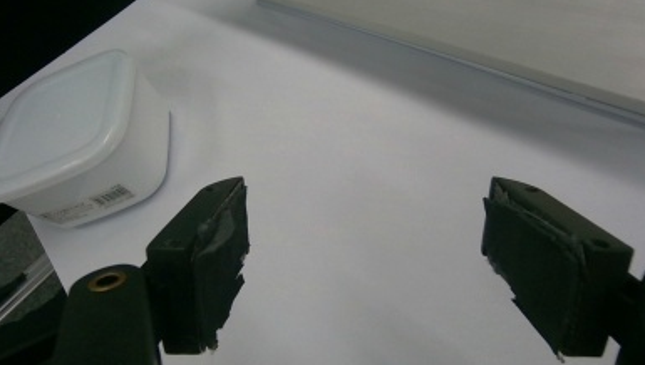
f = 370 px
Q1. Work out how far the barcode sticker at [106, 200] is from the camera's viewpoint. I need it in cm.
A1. I'd estimate 27.0 cm.

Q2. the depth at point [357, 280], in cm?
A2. It's 20.9 cm away.

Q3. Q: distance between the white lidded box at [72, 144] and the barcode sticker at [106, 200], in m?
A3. Around 0.045 m.

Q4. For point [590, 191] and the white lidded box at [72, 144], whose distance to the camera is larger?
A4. The white lidded box at [72, 144] is the farther one.

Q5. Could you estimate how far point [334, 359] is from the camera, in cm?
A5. It's 19.1 cm away.

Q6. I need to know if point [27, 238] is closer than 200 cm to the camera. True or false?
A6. true

